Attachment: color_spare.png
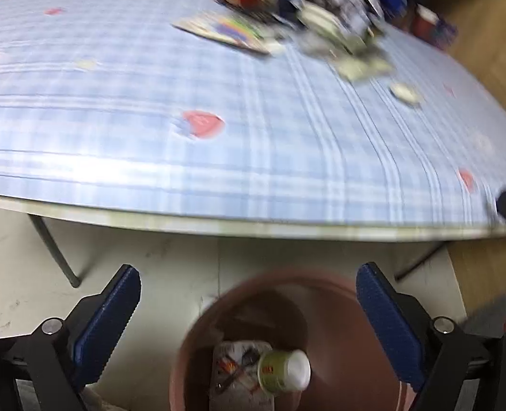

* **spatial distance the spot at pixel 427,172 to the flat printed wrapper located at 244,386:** 413 mm
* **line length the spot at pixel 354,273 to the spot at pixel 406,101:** 543 mm
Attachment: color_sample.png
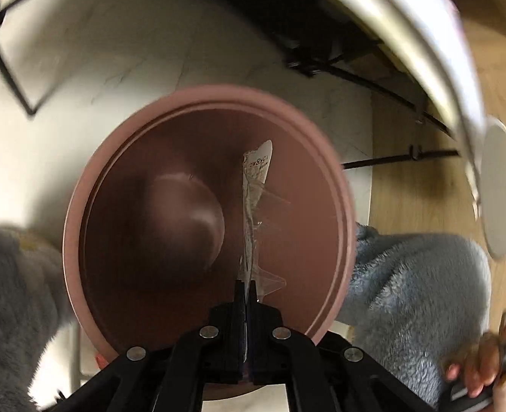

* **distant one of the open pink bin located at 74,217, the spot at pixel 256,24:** the spot at pixel 256,24
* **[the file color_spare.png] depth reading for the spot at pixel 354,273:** 725 mm
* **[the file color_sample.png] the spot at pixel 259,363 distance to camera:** 64 mm
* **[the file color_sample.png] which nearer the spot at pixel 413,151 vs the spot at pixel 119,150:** the spot at pixel 119,150
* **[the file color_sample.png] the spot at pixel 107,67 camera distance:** 371 mm
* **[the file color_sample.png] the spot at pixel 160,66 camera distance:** 436 mm
